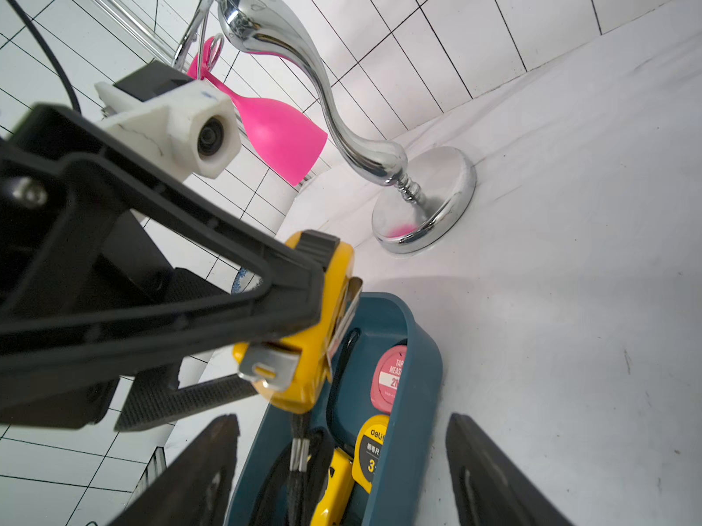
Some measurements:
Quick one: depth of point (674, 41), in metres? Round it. ~0.27m.
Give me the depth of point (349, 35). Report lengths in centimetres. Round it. ~48cm.
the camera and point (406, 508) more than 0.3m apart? No.
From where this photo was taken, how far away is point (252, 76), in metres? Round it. ~0.65m.
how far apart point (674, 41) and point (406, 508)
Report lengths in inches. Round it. ~17in.
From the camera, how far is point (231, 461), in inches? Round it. ~3in.
